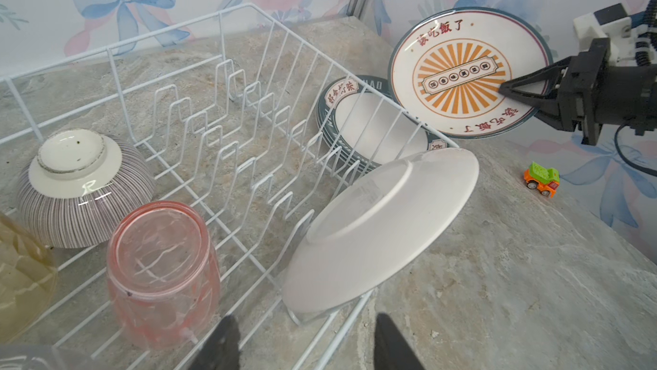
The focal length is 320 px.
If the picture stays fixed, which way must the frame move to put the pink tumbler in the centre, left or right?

left

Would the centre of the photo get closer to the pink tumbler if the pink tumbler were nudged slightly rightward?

yes

